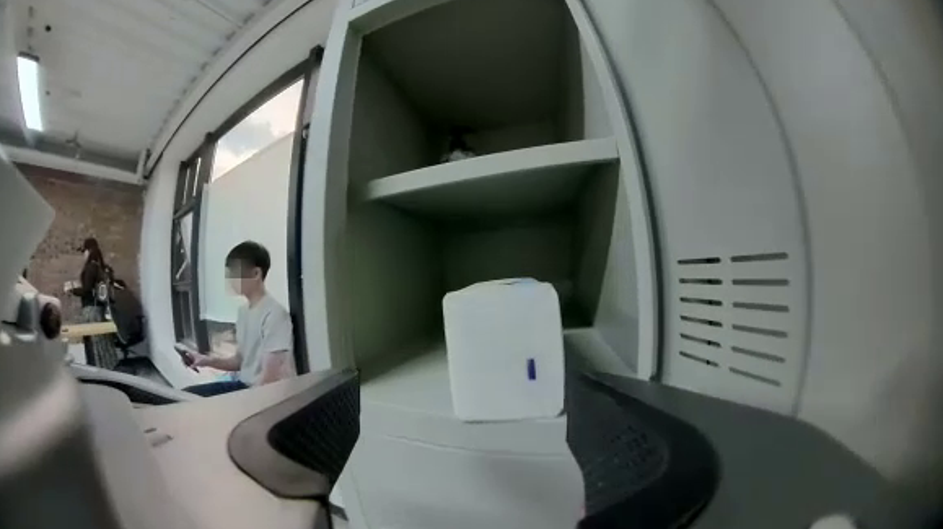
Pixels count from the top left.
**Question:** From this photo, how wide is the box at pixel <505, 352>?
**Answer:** Approximately 7.6 cm.

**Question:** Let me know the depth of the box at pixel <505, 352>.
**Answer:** About 15.1 cm.

